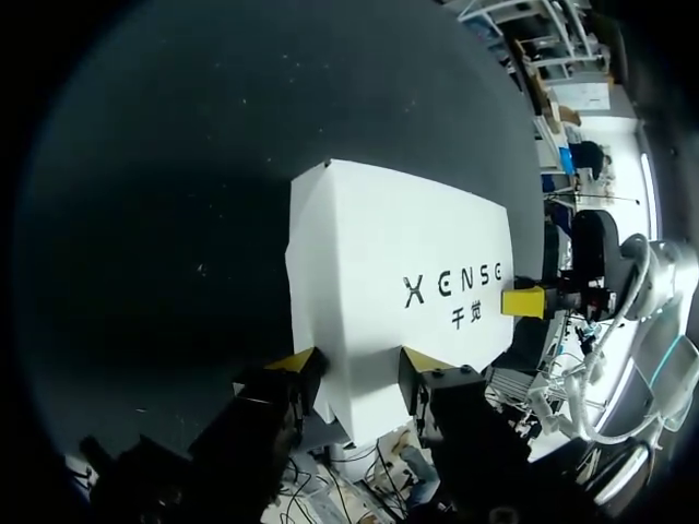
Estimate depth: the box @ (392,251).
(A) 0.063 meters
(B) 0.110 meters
(B) 0.110 meters
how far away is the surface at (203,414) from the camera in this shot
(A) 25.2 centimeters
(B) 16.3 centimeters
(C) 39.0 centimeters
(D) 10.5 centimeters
(D) 10.5 centimeters
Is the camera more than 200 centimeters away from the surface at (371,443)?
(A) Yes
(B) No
(B) No
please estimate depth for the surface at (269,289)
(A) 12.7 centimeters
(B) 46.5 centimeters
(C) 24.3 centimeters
(A) 12.7 centimeters
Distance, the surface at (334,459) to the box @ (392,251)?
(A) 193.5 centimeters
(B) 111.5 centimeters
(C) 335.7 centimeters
(B) 111.5 centimeters
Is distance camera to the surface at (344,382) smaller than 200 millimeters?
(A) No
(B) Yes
(B) Yes
